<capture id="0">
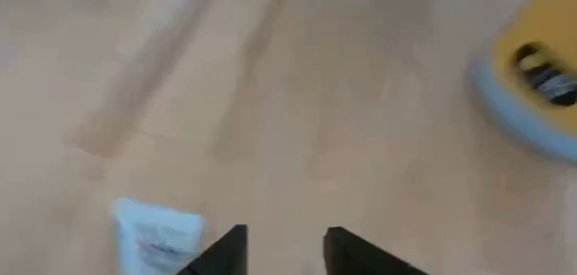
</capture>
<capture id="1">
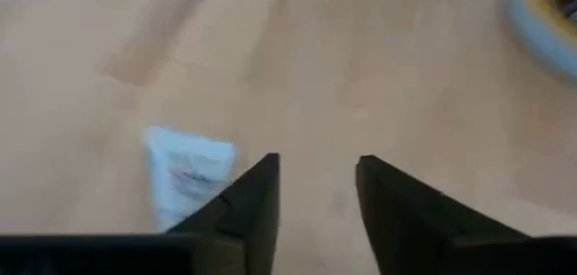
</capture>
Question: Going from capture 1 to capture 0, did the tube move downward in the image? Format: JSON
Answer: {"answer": "yes"}

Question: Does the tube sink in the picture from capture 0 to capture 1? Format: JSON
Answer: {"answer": "no"}

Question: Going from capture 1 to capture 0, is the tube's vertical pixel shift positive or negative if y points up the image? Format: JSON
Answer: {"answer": "negative"}

